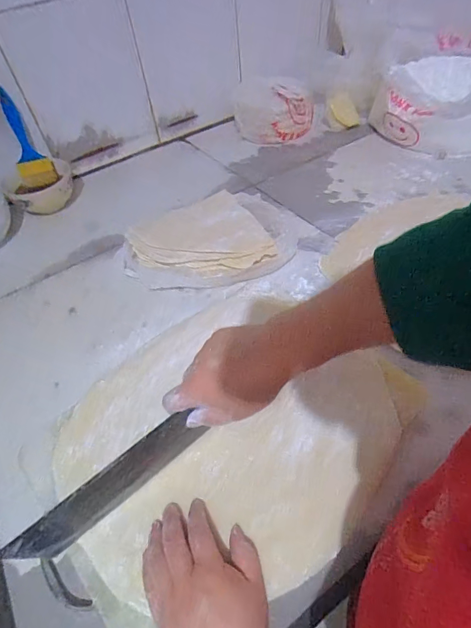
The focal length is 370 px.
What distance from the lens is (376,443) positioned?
0.389 meters

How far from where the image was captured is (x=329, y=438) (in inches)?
15.44

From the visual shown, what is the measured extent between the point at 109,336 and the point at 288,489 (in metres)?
0.325

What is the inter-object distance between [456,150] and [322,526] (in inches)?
30.18

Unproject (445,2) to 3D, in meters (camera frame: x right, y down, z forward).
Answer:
(0.445, -0.655, 0.816)

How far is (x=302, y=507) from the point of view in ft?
1.166

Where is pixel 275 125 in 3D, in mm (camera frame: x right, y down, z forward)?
(91, -425, 860)

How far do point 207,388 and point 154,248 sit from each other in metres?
0.370

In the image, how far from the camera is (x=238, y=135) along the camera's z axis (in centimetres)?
92.0

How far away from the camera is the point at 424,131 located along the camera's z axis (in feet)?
2.443

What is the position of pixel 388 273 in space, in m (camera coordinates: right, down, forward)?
(0.118, -0.031, 0.288)

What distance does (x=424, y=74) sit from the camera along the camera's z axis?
0.768 meters

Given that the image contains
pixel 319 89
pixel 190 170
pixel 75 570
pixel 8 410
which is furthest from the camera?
pixel 319 89

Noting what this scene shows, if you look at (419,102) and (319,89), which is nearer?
(419,102)

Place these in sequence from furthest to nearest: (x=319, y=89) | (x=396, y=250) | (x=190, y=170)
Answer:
(x=319, y=89)
(x=190, y=170)
(x=396, y=250)

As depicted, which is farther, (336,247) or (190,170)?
(190,170)

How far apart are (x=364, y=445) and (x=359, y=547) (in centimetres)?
9.6

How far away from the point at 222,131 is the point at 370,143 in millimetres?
354

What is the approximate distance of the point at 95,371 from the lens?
494mm

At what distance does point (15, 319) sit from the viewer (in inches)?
23.70

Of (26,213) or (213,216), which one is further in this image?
(26,213)

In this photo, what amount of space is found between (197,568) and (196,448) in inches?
4.65

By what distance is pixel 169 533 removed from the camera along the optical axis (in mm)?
322
